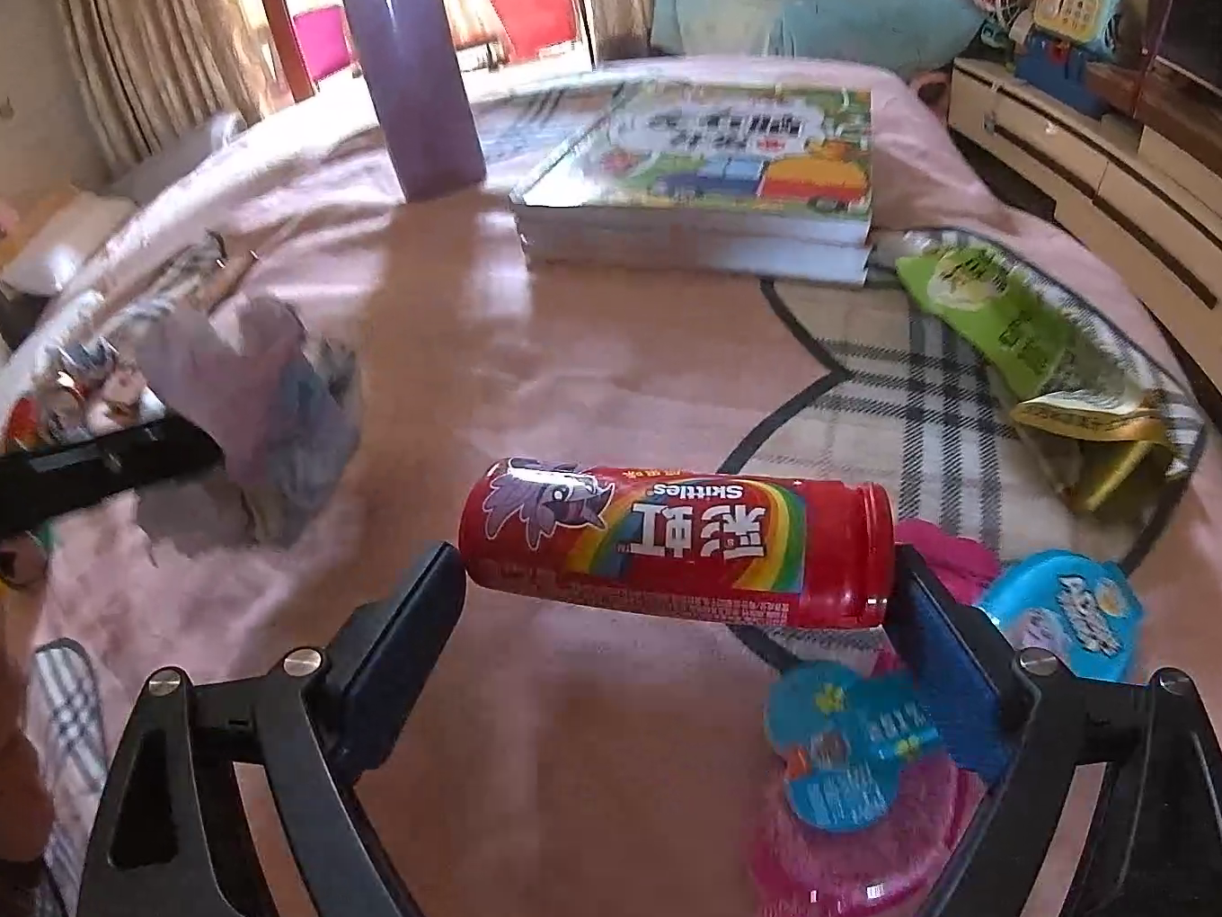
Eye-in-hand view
Of the blister pack and the snack bag, the one with the larger depth is the snack bag.
The true width of the candy tube is 2.8cm.
